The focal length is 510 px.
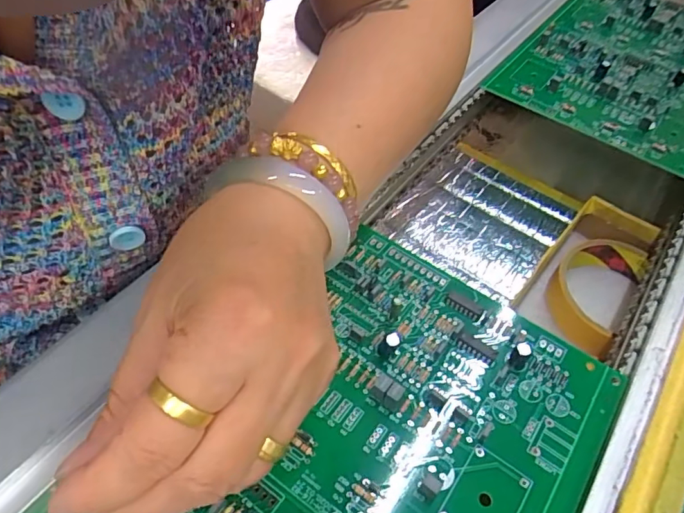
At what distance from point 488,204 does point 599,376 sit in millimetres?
229

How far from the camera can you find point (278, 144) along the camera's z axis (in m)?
0.206

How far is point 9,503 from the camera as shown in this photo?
0.188 metres

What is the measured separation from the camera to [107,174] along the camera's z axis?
0.248 meters

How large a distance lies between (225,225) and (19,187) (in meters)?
0.117

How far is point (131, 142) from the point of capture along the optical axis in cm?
24.3

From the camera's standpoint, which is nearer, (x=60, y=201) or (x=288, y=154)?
(x=288, y=154)

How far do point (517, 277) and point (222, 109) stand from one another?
0.248 metres

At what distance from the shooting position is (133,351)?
163 mm

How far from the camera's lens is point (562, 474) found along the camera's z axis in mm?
208

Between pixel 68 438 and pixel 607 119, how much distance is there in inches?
15.08

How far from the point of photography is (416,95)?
0.884 ft

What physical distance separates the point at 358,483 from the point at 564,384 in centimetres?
10.4

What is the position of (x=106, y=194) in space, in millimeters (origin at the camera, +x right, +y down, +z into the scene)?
(-113, -30, 252)

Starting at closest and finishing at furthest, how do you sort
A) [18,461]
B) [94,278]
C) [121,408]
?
1. [121,408]
2. [18,461]
3. [94,278]

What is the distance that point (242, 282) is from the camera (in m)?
0.146

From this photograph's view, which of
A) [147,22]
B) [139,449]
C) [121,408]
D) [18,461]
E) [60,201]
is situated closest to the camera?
[139,449]

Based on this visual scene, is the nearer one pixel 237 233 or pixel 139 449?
pixel 139 449

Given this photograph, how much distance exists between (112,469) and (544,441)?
0.170 metres

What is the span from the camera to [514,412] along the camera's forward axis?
0.222 m

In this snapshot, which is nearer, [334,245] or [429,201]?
[334,245]

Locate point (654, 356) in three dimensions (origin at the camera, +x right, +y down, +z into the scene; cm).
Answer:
(15.1, 4.8, 24.0)

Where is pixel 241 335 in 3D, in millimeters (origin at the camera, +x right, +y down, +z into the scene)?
(-26, 21, 137)
